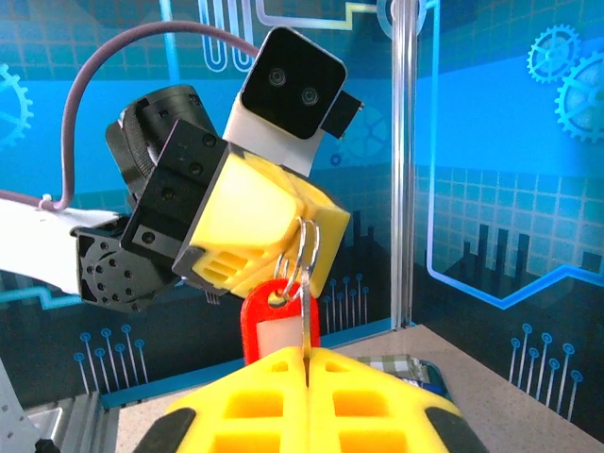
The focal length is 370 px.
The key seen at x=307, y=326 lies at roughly 8.6 cm from the camera.
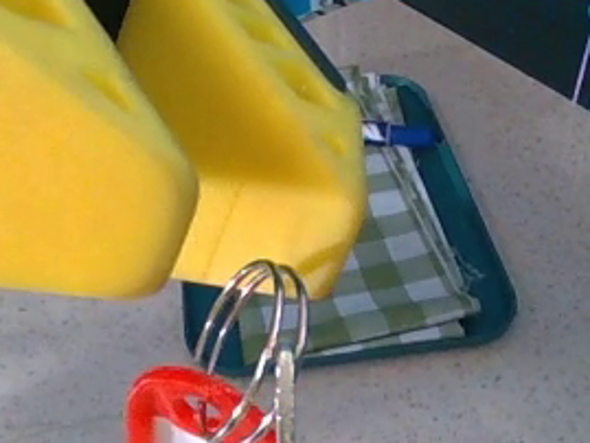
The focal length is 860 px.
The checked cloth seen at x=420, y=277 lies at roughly 59.4 cm from the camera.
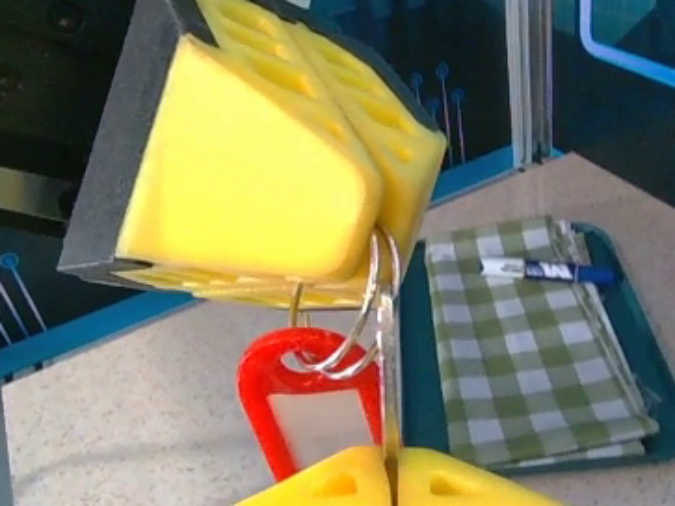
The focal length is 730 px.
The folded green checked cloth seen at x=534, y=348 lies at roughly 63.7 cm from the camera.
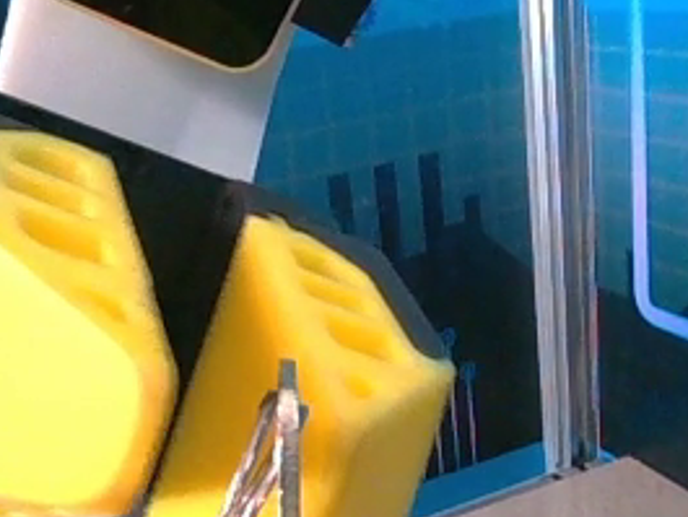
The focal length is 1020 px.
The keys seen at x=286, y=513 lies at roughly 8.6 cm from the camera.
